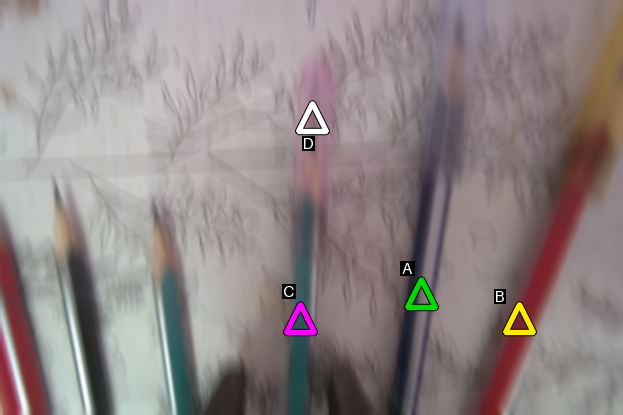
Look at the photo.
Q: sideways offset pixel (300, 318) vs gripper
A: Right: 0.004 metres.
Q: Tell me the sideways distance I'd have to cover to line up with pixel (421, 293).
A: Right: 0.038 metres.
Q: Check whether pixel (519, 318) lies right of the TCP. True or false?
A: True.
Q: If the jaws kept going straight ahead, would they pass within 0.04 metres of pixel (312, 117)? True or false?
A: False.
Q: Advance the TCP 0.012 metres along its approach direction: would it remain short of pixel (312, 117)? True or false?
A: True.
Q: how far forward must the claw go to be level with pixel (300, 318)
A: 0.008 metres.
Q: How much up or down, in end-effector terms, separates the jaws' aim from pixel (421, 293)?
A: Up: 0.026 metres.
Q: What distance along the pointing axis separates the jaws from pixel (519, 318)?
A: 0.006 metres.
